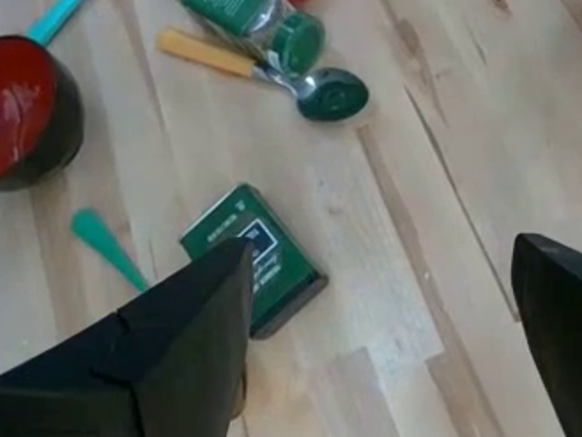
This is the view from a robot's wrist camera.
### If this image were rotated 180 degrees, which side of the gripper would the green handle seen at (89, 227) be on, left or right? Return JSON.
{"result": "right"}

### Would taping a card over the left half of the image leave the green handle seen at (89, 227) mostly uncovered? Return JSON.
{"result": "no"}

